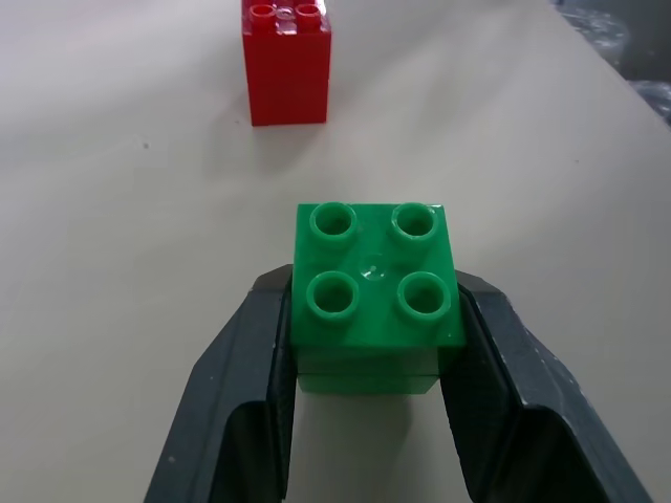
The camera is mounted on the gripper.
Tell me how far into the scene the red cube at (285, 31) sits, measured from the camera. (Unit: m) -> About 0.138 metres
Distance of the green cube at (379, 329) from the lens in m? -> About 0.070 metres
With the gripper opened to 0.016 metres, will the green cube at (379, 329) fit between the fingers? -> No
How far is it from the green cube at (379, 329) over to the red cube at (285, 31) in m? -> About 0.113 metres
